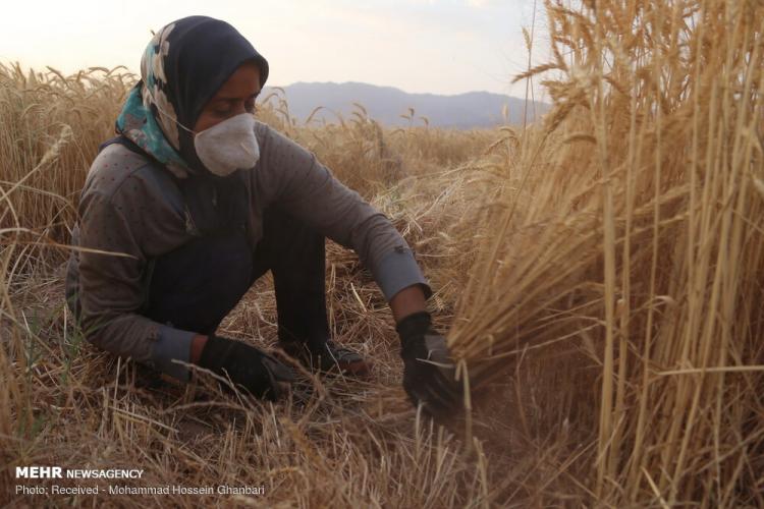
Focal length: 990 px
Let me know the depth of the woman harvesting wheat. 5.8 feet.
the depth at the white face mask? 5.3 feet.
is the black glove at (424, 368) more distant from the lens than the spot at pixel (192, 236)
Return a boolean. False
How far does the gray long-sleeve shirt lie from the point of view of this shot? 5.5 feet.
